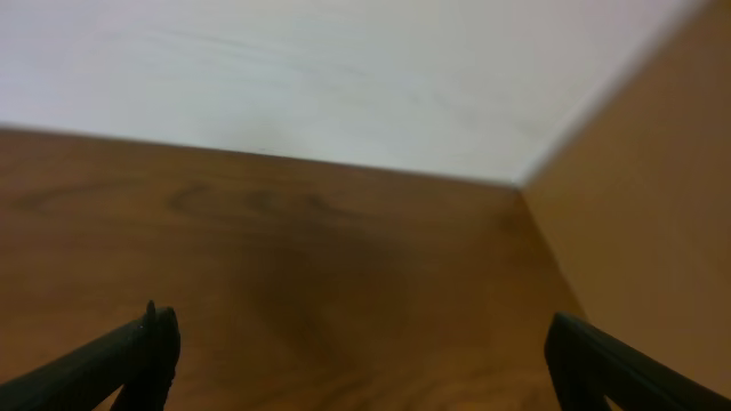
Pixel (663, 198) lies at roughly 469 millimetres from the camera.
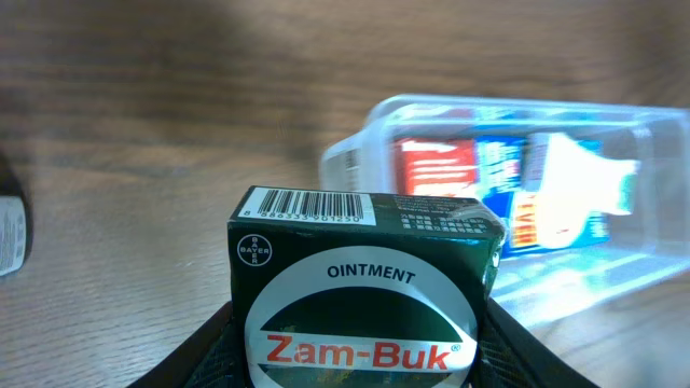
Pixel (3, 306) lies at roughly 179 millimetres from the camera.
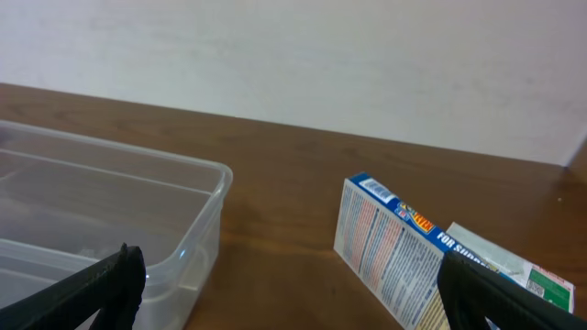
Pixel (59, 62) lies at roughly 590 millimetres from the camera.
